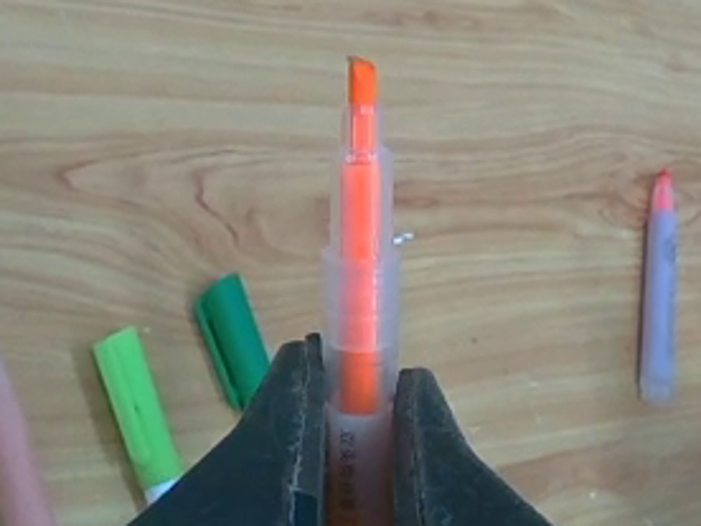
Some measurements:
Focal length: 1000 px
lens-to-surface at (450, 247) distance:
33.7cm
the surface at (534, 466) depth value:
31.9cm
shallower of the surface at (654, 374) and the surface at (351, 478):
The surface at (351, 478)
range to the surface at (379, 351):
12.7cm
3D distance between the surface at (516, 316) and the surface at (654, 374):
5.7cm
